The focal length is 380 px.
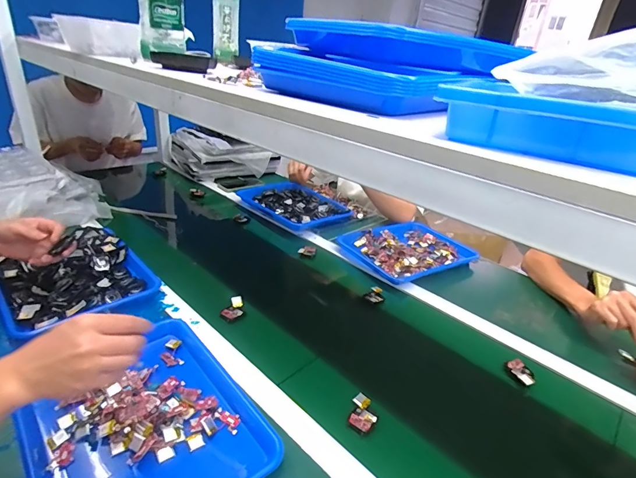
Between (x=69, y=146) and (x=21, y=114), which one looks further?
(x=69, y=146)

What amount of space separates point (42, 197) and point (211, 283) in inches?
17.32

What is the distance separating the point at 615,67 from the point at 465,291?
2.361 feet

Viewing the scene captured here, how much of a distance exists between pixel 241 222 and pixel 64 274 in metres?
0.459

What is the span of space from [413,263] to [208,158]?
2.537 feet

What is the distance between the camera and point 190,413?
1.688 ft

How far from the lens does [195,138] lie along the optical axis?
4.436 feet

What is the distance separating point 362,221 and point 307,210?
0.587ft

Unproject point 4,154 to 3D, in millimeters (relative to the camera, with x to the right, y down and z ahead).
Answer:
(-813, -219, 983)

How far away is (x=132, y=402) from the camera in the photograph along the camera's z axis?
1.583ft

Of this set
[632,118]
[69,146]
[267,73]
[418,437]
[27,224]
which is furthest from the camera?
[69,146]

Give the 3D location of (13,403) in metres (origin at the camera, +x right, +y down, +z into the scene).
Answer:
(-0.305, 0.164, 0.378)

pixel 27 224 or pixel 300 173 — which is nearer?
pixel 27 224

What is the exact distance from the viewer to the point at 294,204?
112.9cm

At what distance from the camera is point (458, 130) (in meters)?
0.324

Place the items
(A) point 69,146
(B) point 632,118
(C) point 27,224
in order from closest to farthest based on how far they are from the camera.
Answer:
(B) point 632,118 < (C) point 27,224 < (A) point 69,146

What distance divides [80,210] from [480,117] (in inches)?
40.54

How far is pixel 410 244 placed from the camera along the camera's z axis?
40.40 inches

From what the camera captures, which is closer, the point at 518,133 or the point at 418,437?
the point at 518,133

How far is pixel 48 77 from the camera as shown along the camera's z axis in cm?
129.8

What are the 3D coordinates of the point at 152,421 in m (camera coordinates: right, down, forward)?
(-0.215, 0.237, 0.492)

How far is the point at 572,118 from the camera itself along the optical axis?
273 mm

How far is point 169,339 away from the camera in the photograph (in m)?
0.634
